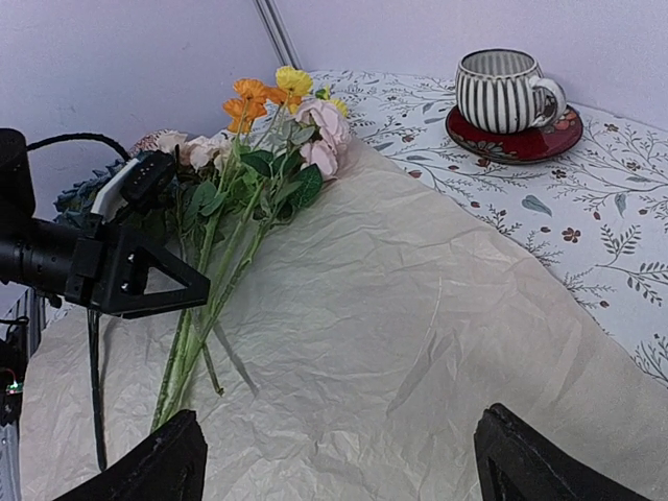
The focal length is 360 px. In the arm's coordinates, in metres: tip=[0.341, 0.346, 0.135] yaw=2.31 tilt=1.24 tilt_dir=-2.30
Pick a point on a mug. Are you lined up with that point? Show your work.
Mug: at (504, 89)
Going straight down, the gripper lands at: (404, 477)
Error right in the image ≈ 0.157 m
Error up in the image ≈ 0.284 m
Image right, in the arm's axes = (cos(yaw), sin(yaw)) = (cos(2.31), sin(2.31)) = (-0.674, 0.739)
Image up, in the arm's axes = (-sin(yaw), cos(yaw)) = (-0.739, -0.674)
Move = error right × image right + error up × image up = 0.157 × (-0.674, 0.739) + 0.284 × (-0.739, -0.674) = (-0.316, -0.075) m
Target = tip + move = (0.341, 0.346) + (-0.316, -0.075) = (0.025, 0.271) m
Length of the move = √((-0.316)² + (-0.075)²) = 0.325 m
Lined up (within 0.02 m)? 0.325 ≥ 0.02, so no
